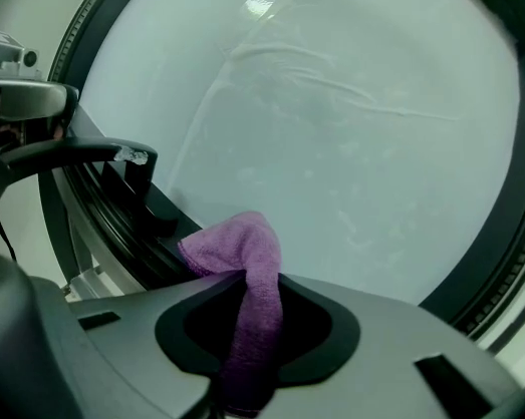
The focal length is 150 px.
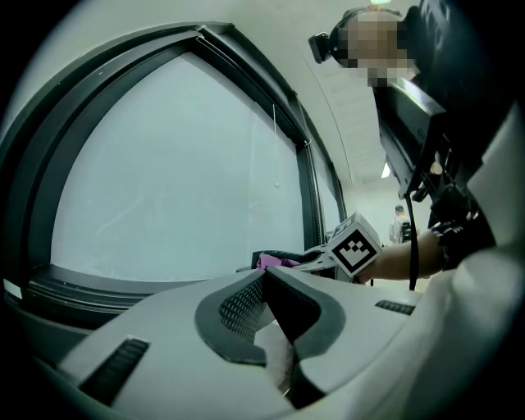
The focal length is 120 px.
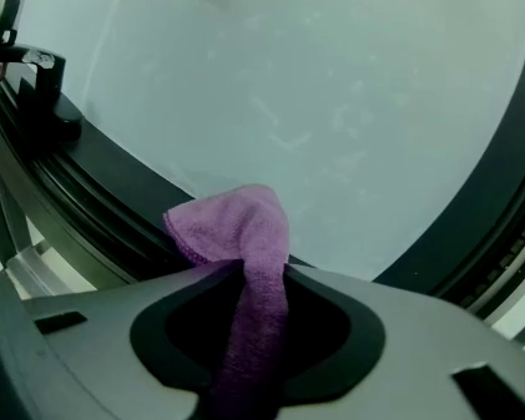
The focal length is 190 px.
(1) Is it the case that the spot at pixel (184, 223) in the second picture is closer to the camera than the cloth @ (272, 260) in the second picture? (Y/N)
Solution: Y
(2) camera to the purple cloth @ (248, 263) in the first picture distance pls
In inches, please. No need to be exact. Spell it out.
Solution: four inches
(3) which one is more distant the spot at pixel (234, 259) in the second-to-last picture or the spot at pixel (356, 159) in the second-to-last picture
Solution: the spot at pixel (356, 159) in the second-to-last picture
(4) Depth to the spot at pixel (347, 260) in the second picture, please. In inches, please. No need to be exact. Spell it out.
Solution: six inches
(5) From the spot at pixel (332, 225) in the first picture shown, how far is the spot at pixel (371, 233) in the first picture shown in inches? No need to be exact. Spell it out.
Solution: two inches
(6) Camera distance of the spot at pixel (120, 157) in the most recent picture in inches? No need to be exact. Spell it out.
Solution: six inches
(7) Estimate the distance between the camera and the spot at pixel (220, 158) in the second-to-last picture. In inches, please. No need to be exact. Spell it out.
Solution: twelve inches
